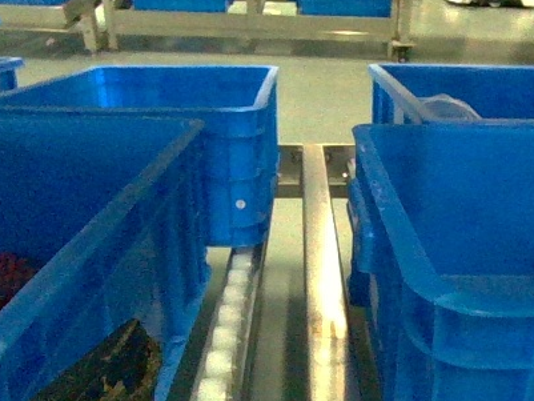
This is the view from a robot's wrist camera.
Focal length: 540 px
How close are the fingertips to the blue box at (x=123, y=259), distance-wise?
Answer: 9.4in, roughly.
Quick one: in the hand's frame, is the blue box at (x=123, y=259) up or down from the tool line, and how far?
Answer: Shift 4.0in down.
